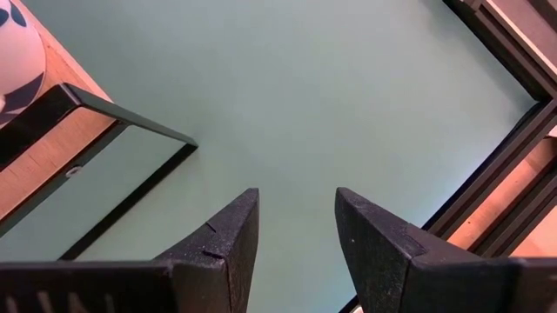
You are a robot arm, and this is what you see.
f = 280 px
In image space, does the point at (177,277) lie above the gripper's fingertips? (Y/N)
N
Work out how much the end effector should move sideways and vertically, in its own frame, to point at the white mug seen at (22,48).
11.6 cm to the left, 5.7 cm up
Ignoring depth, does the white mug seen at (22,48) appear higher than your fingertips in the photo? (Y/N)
Y
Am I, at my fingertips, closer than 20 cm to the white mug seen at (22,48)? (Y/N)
Y
